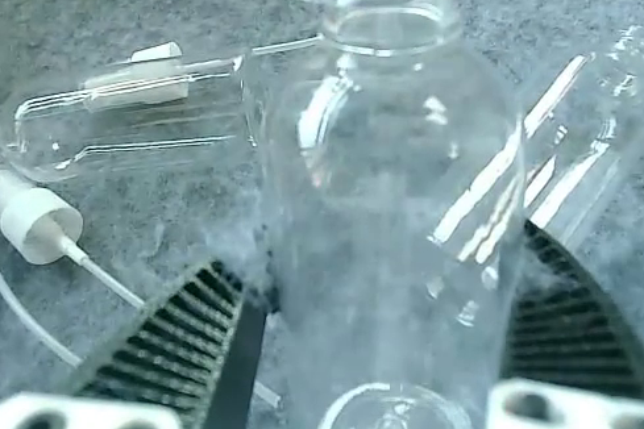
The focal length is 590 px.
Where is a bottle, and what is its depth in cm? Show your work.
Location: (590, 120)
Edge pixels: (528, 87), (636, 160)
Apparent size = √((636 - 528)² + (160 - 87)²) = 130 px
Real size ≈ 4.4 cm
Distance = focal length × real size / apparent size = 590 × 4.4 / 130 = 20.0 cm
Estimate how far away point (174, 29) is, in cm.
27.1
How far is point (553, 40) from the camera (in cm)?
23.1
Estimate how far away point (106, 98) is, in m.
0.250
